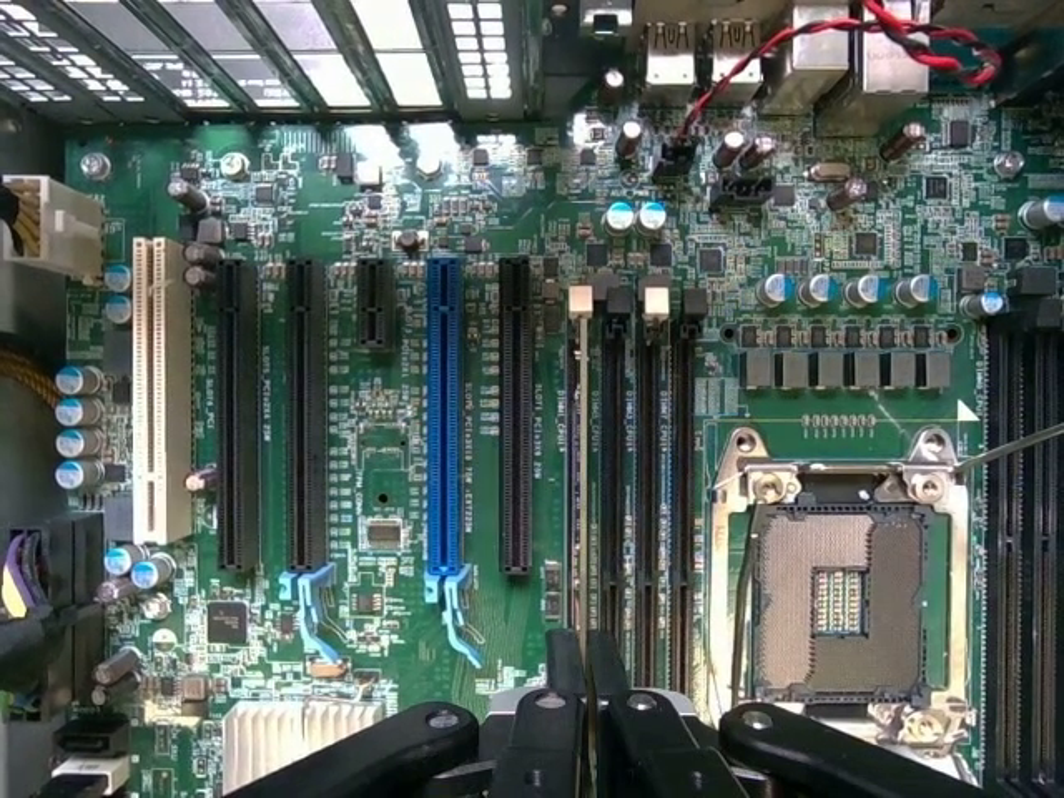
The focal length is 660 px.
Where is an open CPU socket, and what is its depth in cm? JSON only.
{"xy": [832, 607], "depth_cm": 19.2}
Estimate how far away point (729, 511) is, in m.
0.193
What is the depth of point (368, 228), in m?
0.195
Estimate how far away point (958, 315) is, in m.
0.192
